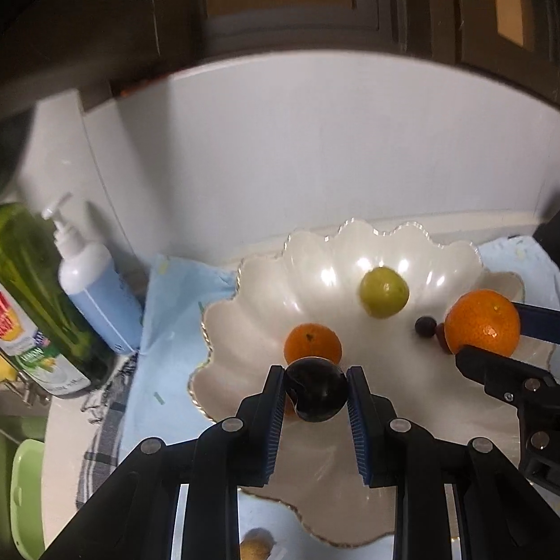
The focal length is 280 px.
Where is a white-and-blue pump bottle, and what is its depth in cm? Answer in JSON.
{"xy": [95, 291], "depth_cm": 18.8}
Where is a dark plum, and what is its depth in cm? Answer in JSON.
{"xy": [317, 389], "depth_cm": 10.6}
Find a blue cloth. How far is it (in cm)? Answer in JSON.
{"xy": [171, 291], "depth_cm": 25.9}
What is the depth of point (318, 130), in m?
0.214
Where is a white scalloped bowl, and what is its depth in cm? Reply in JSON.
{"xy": [449, 260], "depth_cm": 25.8}
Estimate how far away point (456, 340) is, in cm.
13.0
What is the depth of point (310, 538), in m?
0.141
